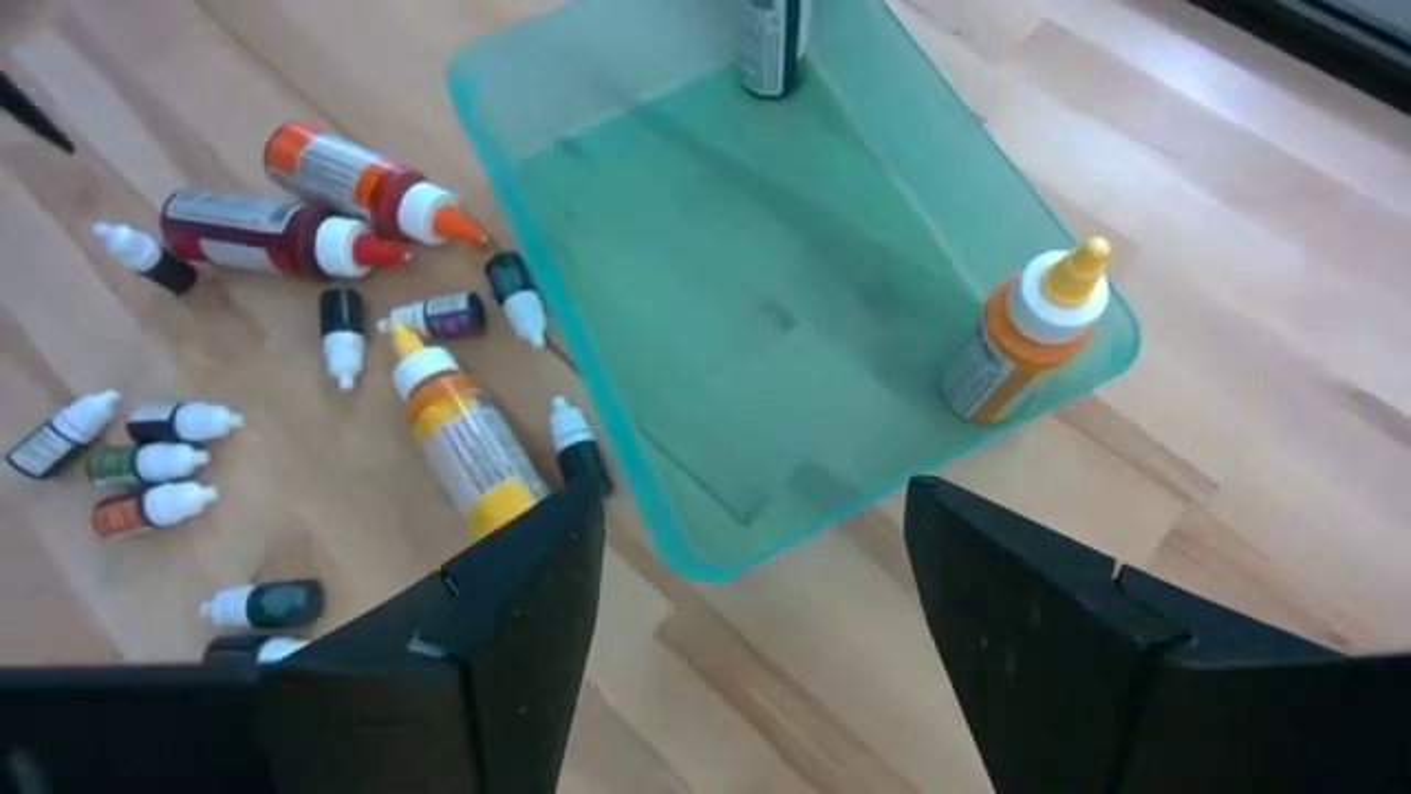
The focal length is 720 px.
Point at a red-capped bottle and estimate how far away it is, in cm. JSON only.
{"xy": [252, 232], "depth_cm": 33.3}
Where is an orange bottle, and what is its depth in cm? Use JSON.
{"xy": [1046, 307], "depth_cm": 22.4}
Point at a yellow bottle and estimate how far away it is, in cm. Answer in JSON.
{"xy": [481, 466], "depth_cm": 28.6}
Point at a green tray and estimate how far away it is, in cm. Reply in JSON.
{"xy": [772, 243], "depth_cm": 34.5}
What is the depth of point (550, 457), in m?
0.319
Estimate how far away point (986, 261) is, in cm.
33.2
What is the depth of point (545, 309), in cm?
33.9
